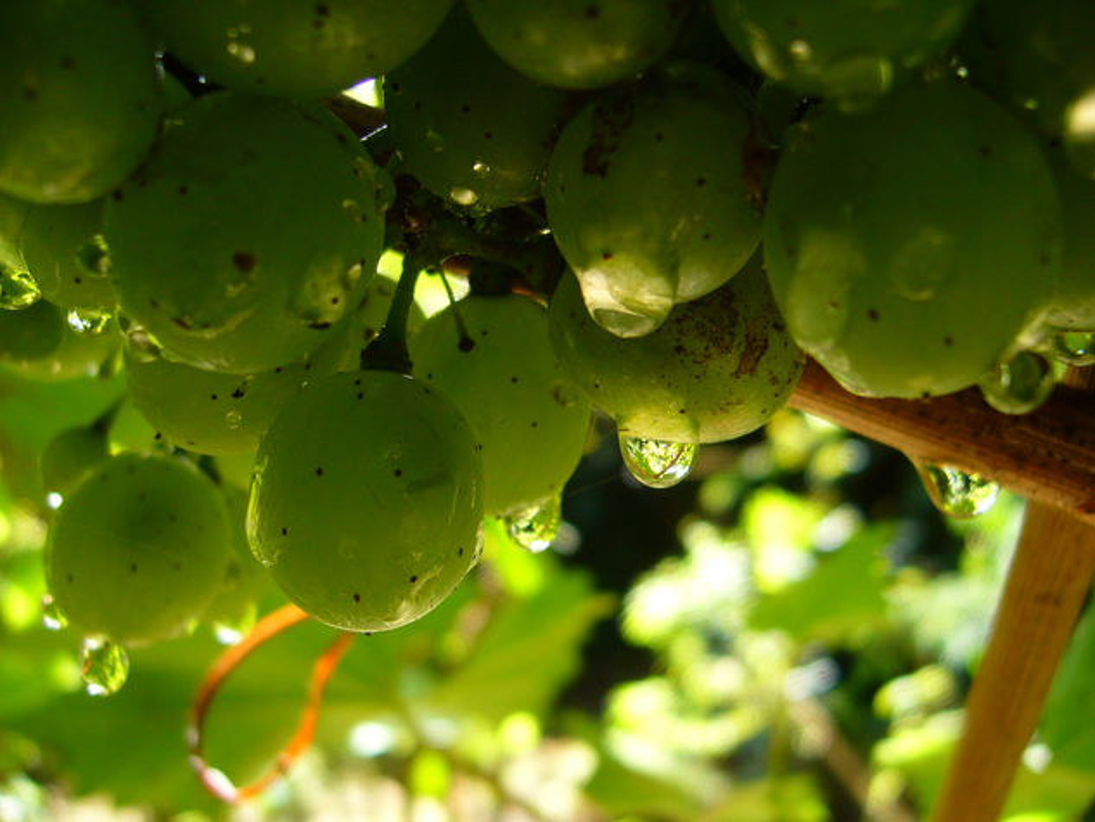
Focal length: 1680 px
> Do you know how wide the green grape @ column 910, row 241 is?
1.5 centimetres
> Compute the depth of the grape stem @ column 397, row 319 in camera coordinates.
9.8 centimetres
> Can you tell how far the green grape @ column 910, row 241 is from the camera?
7.8 centimetres
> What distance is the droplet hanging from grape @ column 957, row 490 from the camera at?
10.4 centimetres
